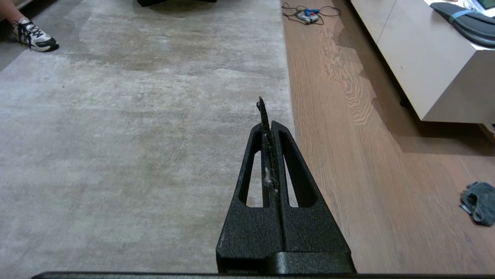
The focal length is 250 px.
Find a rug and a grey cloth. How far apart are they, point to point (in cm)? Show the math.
Rug: at (129, 114), depth: about 105.7 cm
Grey cloth: at (478, 195), depth: about 81.1 cm
Offset across the image: about 129.0 cm
Depth offset = 105.7 - 81.1 = 24.6 cm
Distance = sqrt(offset across the image^2 + depth offset^2) = sqrt(129.0^2 + 24.6^2) = 131.3 cm
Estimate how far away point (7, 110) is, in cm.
104.6
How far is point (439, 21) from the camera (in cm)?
86.2
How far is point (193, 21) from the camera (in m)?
1.607
